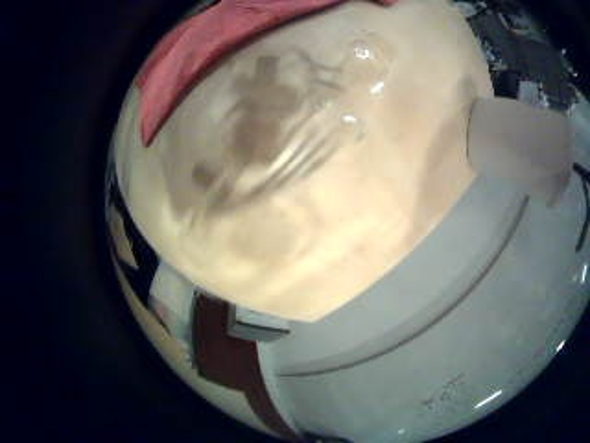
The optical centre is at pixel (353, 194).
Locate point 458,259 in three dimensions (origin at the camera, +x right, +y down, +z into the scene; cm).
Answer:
(49.8, 30.7, 52.4)

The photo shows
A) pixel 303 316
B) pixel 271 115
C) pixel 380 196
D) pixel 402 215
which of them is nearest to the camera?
pixel 271 115

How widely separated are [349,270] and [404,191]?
0.539ft

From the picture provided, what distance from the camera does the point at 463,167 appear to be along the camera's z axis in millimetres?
239

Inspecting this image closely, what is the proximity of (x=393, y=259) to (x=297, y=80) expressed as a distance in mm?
321

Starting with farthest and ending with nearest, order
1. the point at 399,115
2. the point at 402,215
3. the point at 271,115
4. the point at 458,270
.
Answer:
the point at 458,270 → the point at 402,215 → the point at 399,115 → the point at 271,115

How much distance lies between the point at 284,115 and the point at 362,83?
0.270 feet

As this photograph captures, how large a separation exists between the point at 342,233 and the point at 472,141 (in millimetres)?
283

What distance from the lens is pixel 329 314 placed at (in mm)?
711

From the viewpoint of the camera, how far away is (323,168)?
0.139m

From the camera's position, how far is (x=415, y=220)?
0.237 m

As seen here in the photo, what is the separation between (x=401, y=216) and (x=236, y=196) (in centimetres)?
22.3

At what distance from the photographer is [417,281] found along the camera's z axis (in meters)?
0.580

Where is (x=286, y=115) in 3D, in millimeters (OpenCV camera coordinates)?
(-63, -75, 110)

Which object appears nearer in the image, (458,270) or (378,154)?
(378,154)

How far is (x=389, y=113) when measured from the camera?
13.9 centimetres

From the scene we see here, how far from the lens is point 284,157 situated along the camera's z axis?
12.1 cm

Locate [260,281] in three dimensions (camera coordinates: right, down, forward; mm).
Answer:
(-144, 134, 166)

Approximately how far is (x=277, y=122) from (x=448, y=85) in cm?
24.3

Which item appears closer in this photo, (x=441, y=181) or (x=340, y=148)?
(x=340, y=148)

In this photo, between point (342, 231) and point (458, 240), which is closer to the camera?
point (342, 231)

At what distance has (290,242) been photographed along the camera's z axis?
15.9 centimetres

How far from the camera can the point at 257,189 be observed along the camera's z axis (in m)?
0.120
